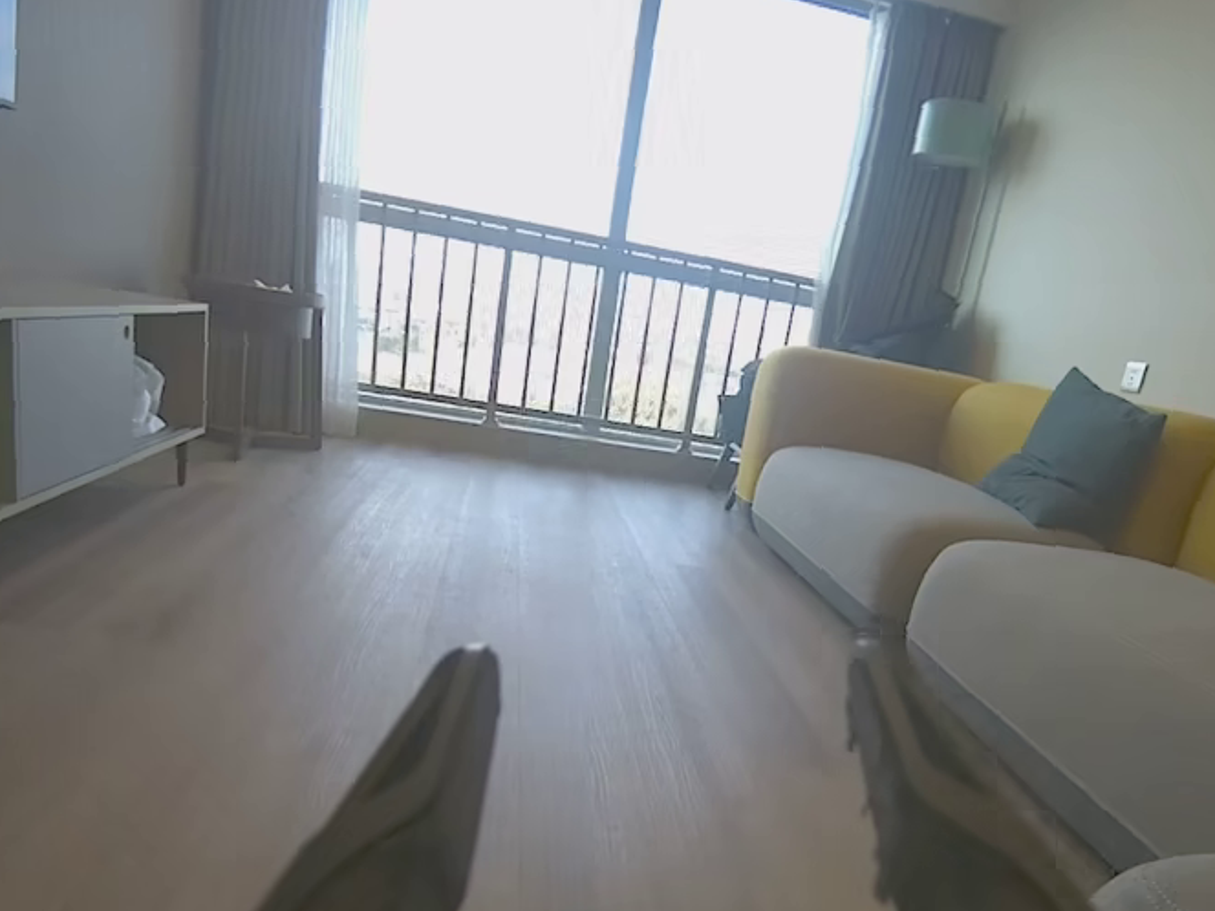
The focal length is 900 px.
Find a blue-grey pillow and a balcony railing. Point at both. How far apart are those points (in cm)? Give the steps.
Blue-grey pillow: pixel (1075, 474), depth: about 201.1 cm
Balcony railing: pixel (546, 322), depth: about 350.3 cm
Difference in the image plane: about 161.6 cm
Depth difference = 350.3 - 201.1 = 149.2 cm
Straight-line distance = sqrt(difference in the image plane^2 + depth difference^2) = sqrt(161.6^2 + 149.2^2) = 219.9 cm
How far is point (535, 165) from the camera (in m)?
3.352
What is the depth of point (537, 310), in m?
3.483
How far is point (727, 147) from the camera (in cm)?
345.4
